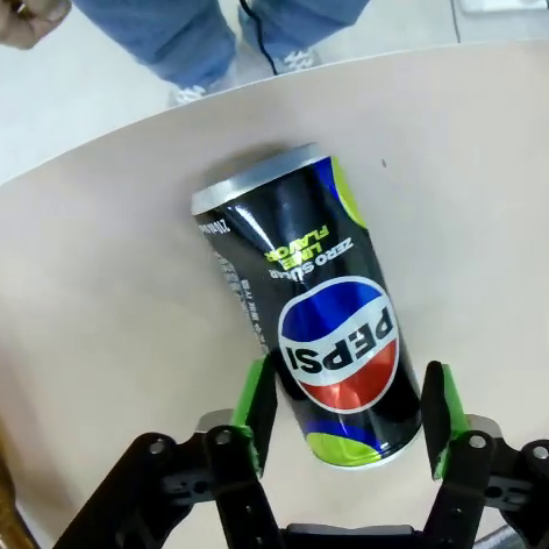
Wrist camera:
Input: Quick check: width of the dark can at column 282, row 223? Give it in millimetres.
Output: Around 48 mm, I'd say.
